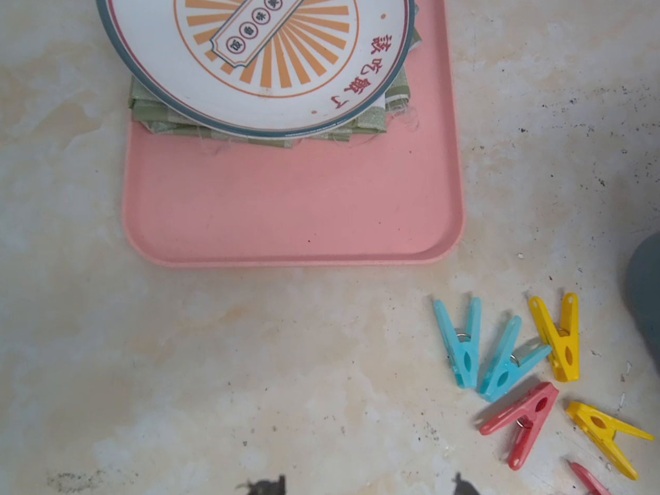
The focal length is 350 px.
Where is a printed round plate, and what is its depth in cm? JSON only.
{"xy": [269, 47], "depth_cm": 23.7}
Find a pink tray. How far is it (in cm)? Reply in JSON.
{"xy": [359, 202], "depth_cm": 24.2}
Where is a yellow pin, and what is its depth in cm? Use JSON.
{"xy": [600, 427], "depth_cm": 22.5}
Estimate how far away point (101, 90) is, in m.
0.238
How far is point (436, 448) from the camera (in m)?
0.219
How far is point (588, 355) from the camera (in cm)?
24.0
